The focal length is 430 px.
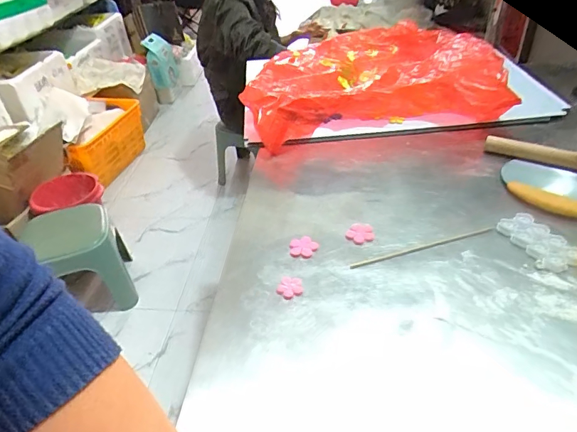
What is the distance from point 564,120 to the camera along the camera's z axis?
75.6cm

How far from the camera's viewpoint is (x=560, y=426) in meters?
0.346

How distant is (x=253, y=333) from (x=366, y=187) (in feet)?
0.978

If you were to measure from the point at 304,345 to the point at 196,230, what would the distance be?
1.547m

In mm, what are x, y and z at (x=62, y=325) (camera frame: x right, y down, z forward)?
(-117, 57, 226)

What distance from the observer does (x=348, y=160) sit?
727mm

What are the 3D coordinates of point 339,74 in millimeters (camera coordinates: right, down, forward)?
(98, -271, 829)

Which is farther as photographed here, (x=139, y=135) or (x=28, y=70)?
(x=139, y=135)

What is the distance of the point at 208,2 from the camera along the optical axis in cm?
190.5

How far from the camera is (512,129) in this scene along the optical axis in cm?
75.9

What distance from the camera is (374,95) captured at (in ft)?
2.543

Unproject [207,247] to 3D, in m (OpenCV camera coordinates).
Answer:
(-0.339, 0.132, 1.814)

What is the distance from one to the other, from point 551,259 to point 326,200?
0.935 feet

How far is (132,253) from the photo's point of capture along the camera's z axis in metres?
1.775

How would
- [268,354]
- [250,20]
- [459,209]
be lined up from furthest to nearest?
[250,20] → [459,209] → [268,354]

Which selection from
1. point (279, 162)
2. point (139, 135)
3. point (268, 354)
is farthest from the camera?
point (139, 135)

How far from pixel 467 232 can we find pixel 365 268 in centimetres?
14.5

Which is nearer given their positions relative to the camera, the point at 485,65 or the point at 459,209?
the point at 459,209

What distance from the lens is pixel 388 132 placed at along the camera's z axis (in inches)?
29.93

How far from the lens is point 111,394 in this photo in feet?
0.735

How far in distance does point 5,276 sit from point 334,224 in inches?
16.14

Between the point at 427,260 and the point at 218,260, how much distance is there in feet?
4.360
